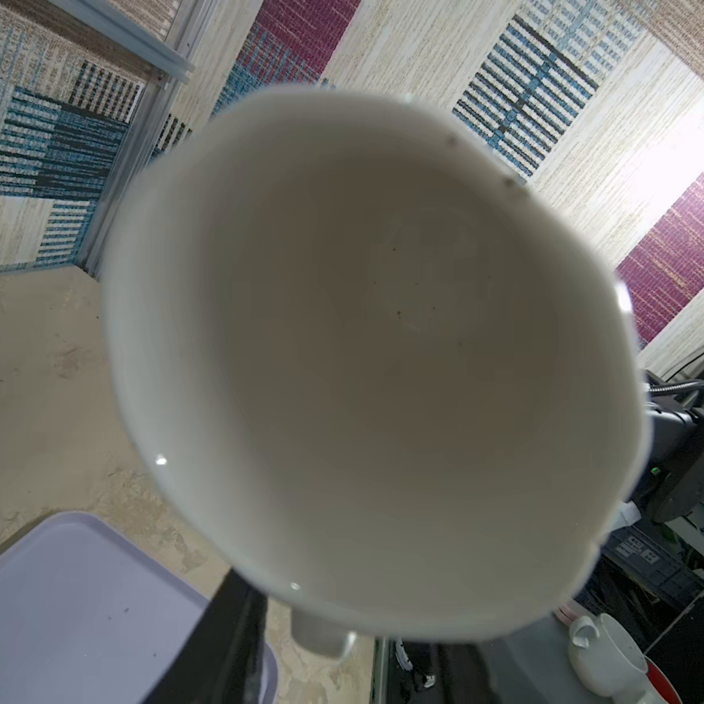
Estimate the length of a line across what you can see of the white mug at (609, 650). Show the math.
Physical span ≈ 11.4 cm
Opposite edges: (574, 669), (632, 639)
Span in the image = √((632 - 574)² + (669 - 639)²) = 65 px
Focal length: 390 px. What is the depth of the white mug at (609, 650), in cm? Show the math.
Depth = focal length · physical span / span in the image = 390 · 11.4 / 65 = 68.4 cm
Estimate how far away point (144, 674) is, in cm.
33.8
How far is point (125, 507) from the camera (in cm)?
43.9
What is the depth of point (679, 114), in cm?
57.4
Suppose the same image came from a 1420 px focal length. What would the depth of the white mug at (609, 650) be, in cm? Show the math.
Depth = focal length · physical span / span in the image = 1420 · 11.4 / 65 = 249.0 cm
